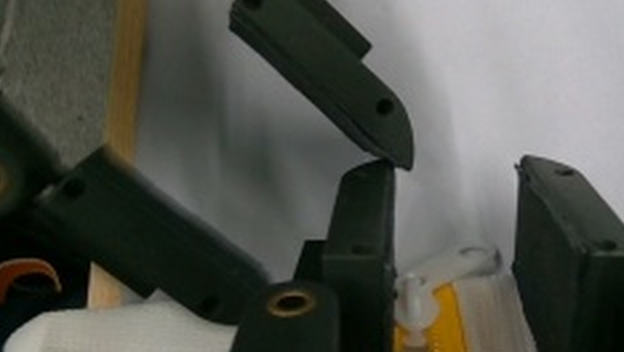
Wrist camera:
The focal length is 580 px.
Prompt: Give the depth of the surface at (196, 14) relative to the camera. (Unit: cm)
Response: Approx. 15.2cm

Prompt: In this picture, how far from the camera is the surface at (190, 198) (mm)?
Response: Approx. 134mm

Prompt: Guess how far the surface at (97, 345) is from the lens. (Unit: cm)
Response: Approx. 11.5cm

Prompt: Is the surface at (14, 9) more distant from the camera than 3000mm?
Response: Nope

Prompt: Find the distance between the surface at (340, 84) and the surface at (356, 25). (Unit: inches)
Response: Approx. 1.3in

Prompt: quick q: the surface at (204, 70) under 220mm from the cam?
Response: Yep

